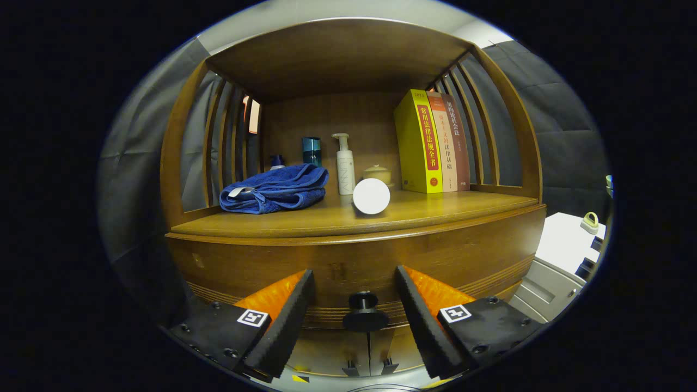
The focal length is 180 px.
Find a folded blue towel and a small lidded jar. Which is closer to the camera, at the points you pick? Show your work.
Folded blue towel: at (275, 189), depth ≈ 28.3 cm
Small lidded jar: at (377, 173), depth ≈ 48.3 cm
Compare the depths: 28.3 < 48.3
Closer to the camera: folded blue towel
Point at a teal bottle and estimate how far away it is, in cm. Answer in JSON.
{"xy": [311, 151], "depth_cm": 49.6}
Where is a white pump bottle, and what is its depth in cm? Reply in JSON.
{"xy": [344, 166], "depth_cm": 51.4}
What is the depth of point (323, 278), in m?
0.155
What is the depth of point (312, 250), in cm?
15.3
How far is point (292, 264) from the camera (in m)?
0.154
